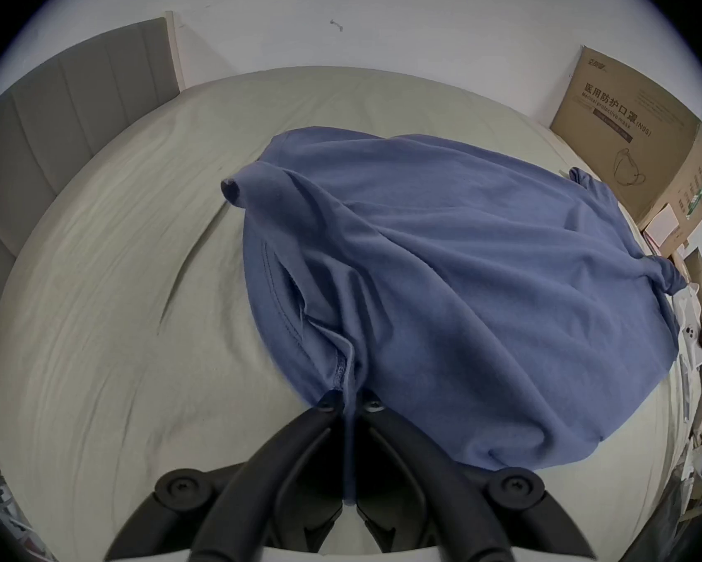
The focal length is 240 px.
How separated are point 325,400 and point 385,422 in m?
0.03

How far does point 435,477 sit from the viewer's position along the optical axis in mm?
46

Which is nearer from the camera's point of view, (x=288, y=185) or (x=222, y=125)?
(x=288, y=185)

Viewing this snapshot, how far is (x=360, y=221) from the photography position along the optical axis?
4.86 inches

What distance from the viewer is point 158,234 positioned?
131mm

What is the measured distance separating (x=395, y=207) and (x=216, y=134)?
0.801ft

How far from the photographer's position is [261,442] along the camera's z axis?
7.7 cm

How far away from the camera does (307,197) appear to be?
124 millimetres

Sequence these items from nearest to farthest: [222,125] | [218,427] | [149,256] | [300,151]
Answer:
1. [218,427]
2. [149,256]
3. [300,151]
4. [222,125]

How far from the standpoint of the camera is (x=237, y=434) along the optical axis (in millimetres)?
77

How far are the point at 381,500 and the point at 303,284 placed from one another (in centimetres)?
10.1

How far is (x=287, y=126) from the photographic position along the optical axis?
0.746 feet

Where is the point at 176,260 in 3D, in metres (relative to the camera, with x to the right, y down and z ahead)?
(-0.108, -0.014, 0.121)

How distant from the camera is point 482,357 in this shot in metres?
0.10

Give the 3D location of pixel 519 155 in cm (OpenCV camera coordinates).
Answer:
(25.9, -19.9, 27.2)

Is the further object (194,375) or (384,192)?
(384,192)

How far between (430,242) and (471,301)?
0.04 m
